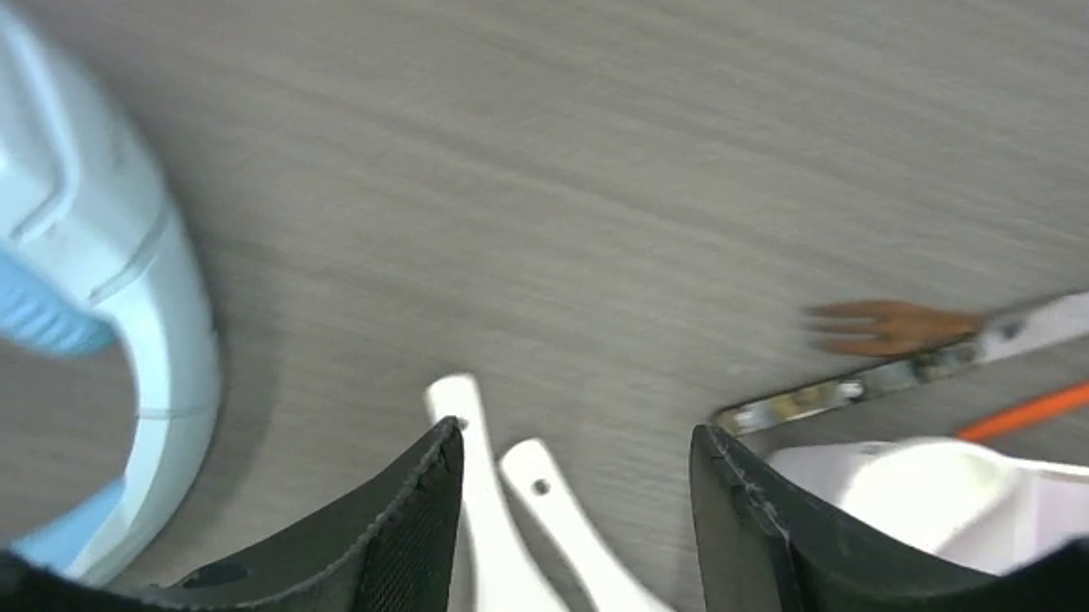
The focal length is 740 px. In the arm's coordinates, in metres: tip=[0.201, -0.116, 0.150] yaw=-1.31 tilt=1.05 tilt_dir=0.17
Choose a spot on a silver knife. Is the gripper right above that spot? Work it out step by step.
Silver knife: at (1037, 324)
Going straight down, the gripper lands at: (528, 461)
Gap right in the image ≈ 0.219 m
Gap up in the image ≈ 0.060 m
Image right, in the arm's axes = (cos(yaw), sin(yaw)) = (cos(-1.31), sin(-1.31)) = (0.258, -0.966)
Image up, in the arm's axes = (-sin(yaw), cos(yaw)) = (0.966, 0.258)
Move = gap right × image right + gap up × image up = 0.219 × (0.258, -0.966) + 0.060 × (0.966, 0.258) = (0.114, -0.196) m
New position = tip + move = (0.201, -0.116) + (0.114, -0.196) = (0.315, -0.312) m
Length of the move = √(0.114² + (-0.196)²) = 0.227 m
Lined up (within 0.02 m)? 0.227 ≥ 0.02, so no
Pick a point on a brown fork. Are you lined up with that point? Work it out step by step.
Brown fork: at (887, 328)
Going straight down, the gripper lands at: (528, 461)
Gap right in the image ≈ 0.149 m
Gap up in the image ≈ 0.055 m
Image right, in the arm's axes = (cos(yaw), sin(yaw)) = (cos(-1.31), sin(-1.31)) = (0.258, -0.966)
Image up, in the arm's axes = (-sin(yaw), cos(yaw)) = (0.966, 0.258)
Move = gap right × image right + gap up × image up = 0.149 × (0.258, -0.966) + 0.055 × (0.966, 0.258) = (0.092, -0.130) m
New position = tip + move = (0.201, -0.116) + (0.092, -0.130) = (0.293, -0.246) m
Length of the move = √(0.092² + (-0.130)²) = 0.159 m
Lined up (within 0.02 m)? 0.159 ≥ 0.02, so no
